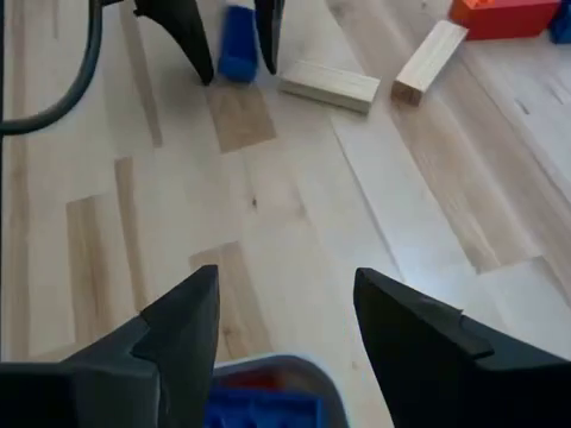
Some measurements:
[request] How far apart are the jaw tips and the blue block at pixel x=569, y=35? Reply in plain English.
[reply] It's 13.4 inches.
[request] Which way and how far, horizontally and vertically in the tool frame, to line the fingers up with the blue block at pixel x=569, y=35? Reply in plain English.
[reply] It's 9.2 inches to the right and 3.2 inches up in the gripper's frame.
